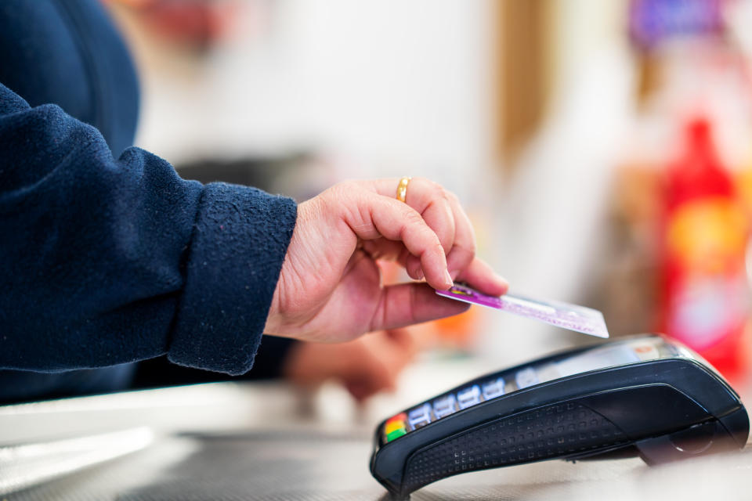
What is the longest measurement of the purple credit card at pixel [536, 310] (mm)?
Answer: around 82 millimetres
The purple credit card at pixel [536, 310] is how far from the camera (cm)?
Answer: Approximately 39.0 centimetres.
